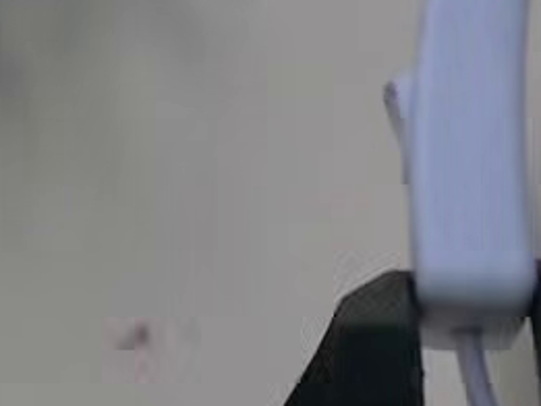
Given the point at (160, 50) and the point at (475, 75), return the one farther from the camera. point at (160, 50)
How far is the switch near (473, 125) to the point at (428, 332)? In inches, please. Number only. 1.0
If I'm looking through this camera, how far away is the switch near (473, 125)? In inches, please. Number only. 3.6
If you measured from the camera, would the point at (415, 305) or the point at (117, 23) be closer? point at (415, 305)
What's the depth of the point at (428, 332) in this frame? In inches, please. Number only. 3.6
